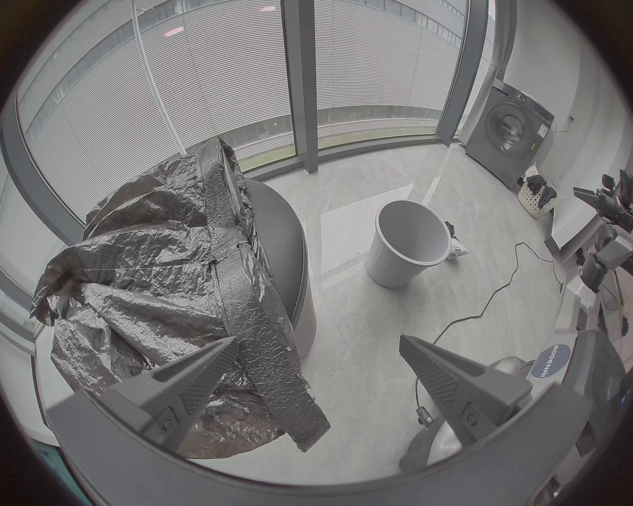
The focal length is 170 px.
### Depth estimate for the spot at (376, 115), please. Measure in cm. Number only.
94.2

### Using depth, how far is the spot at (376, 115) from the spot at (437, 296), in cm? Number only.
118.6

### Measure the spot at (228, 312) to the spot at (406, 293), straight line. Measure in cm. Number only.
62.3

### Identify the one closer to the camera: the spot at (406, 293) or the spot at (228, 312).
spot at (228, 312)

